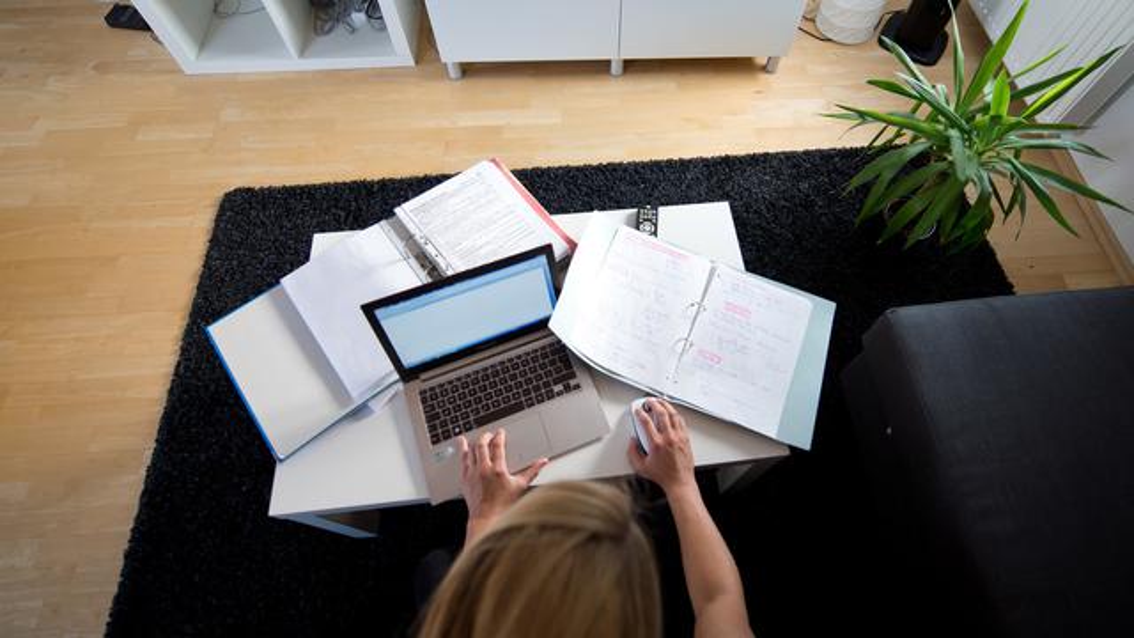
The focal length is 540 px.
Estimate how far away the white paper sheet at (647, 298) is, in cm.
93.6
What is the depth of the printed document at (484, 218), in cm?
100.4
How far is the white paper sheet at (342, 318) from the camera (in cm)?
93.9
